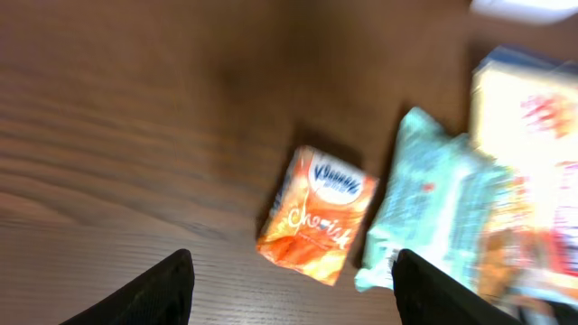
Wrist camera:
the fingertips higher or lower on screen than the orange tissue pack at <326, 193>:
lower
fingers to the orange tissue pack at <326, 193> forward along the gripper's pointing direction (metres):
0.08
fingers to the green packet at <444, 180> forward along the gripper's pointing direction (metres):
0.09
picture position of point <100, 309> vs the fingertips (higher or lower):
lower
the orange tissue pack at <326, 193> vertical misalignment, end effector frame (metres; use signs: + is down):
0.02
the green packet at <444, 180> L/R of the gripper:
right
